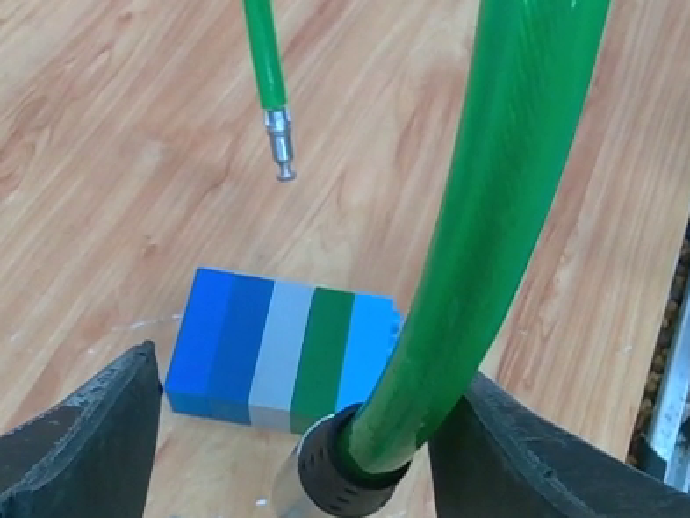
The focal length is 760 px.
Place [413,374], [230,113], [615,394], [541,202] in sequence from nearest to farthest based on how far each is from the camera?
[541,202]
[413,374]
[615,394]
[230,113]

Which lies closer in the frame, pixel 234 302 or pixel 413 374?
pixel 413 374

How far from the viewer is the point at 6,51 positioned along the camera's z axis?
47.3cm

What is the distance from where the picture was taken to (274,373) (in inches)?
13.37

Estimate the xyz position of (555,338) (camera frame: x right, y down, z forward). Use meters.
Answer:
(0.107, 0.040, 0.393)

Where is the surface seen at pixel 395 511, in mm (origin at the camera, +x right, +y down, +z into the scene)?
(23, 115, 343)

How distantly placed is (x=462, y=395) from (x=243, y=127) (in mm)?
359

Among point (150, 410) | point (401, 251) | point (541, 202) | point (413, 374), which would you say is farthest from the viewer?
point (401, 251)

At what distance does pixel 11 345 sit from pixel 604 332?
302mm

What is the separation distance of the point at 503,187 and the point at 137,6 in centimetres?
47.4

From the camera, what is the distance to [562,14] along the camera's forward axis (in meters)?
0.072

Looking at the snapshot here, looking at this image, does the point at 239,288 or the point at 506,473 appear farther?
the point at 239,288

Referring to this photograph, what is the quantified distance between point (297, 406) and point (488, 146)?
267mm

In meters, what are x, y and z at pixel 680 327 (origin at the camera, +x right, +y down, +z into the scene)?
(0.174, 0.036, 0.403)

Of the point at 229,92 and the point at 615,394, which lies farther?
the point at 229,92

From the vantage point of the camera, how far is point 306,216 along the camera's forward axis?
0.421 meters

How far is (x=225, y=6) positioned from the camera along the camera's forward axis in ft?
1.653

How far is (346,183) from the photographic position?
435mm

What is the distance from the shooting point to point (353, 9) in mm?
508

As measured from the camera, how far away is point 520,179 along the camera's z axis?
0.081 m

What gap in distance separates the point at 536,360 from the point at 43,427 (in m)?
0.320

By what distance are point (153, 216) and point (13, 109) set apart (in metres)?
0.121

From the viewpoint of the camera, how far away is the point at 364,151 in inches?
17.60
